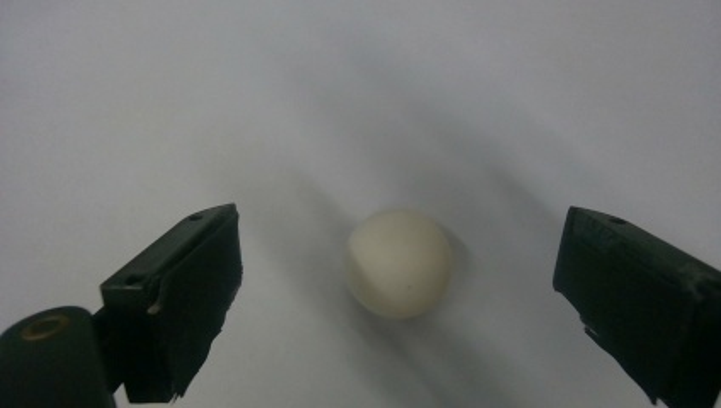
The small cream ball — how wide is it in reality? Report lengths in inches.
1.5 in.
I'd like the distance from the camera to the small cream ball. Report lengths in inches.
4.8 in.
